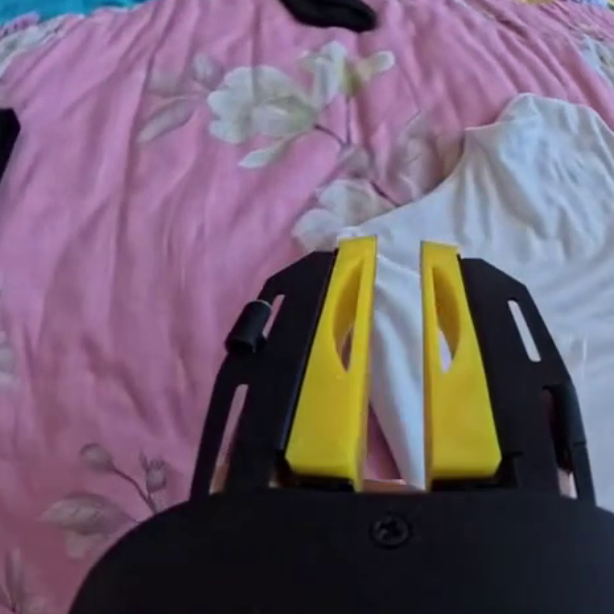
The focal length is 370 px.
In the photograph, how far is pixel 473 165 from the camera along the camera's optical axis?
23.7 centimetres

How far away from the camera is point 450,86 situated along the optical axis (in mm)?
257

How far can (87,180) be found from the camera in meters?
0.241

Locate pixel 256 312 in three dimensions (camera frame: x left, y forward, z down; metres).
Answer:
(0.013, 0.094, 0.001)

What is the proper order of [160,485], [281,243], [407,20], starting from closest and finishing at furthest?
1. [160,485]
2. [281,243]
3. [407,20]

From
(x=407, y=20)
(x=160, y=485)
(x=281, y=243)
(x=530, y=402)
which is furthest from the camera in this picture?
(x=407, y=20)

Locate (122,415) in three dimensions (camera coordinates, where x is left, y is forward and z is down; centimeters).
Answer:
(10.5, 19.8, 6.2)

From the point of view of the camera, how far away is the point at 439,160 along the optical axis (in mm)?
245

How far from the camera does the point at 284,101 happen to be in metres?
0.258

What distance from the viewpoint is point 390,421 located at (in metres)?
0.195

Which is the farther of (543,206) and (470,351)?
(543,206)

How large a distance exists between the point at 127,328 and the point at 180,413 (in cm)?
5.8

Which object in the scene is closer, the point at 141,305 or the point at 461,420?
the point at 461,420

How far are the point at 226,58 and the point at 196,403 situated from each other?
0.876 feet

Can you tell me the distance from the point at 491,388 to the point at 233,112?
263mm

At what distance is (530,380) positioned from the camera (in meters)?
0.070

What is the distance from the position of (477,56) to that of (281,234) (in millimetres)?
252

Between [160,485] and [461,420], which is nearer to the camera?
[461,420]

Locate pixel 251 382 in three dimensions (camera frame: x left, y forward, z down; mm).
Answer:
(13, 83, 17)

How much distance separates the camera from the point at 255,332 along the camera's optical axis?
9.0 centimetres

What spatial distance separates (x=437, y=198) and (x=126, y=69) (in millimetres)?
295

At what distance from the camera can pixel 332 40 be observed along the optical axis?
27.7cm

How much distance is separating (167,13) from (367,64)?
0.232 metres
